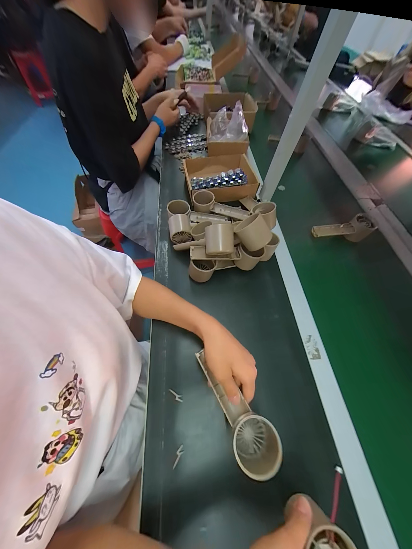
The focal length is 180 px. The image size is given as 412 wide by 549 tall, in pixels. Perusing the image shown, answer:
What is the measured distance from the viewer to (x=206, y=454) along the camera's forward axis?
0.917 ft

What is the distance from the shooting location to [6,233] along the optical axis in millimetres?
147

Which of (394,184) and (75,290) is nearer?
(75,290)

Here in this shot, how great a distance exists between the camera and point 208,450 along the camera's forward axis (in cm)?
28.1

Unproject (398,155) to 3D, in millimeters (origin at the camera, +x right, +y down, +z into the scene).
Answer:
(886, -550, 811)

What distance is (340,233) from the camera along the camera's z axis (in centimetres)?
47.1

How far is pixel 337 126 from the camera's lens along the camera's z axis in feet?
3.381

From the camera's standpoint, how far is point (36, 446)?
147 mm

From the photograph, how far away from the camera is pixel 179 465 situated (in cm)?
27.0

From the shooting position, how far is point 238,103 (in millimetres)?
631

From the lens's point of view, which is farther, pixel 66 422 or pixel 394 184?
pixel 394 184

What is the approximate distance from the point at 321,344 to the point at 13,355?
45.2cm

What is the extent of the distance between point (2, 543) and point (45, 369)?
0.111m

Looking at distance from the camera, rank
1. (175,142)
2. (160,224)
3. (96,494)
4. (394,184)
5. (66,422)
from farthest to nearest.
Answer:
1. (394,184)
2. (175,142)
3. (160,224)
4. (96,494)
5. (66,422)

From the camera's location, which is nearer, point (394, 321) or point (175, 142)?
point (394, 321)

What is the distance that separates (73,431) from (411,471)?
28.31 inches

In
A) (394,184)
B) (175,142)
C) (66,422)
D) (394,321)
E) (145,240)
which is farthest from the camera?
(394,184)

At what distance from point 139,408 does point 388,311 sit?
0.740 metres

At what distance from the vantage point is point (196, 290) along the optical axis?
40.2cm

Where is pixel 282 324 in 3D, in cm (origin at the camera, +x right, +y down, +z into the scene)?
(16.4, 10.6, 37.6)

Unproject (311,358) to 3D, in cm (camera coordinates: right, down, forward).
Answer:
(20.6, 16.3, 34.4)

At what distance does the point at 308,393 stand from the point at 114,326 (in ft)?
1.198

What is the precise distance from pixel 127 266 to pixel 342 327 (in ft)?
2.350
